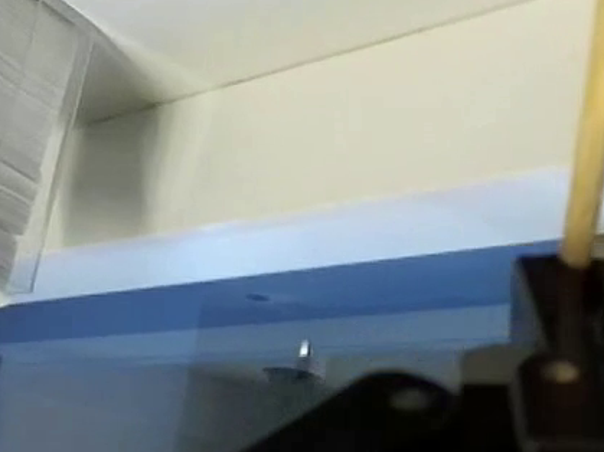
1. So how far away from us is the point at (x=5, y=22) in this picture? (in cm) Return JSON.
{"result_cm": 62.2}
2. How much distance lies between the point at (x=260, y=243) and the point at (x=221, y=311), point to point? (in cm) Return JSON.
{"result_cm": 35.9}
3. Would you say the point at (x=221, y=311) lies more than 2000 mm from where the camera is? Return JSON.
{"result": false}
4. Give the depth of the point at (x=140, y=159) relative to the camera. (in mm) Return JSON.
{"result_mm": 773}
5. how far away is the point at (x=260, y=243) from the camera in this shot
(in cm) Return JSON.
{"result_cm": 71.4}
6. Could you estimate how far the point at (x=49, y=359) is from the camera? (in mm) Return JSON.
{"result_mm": 1287}
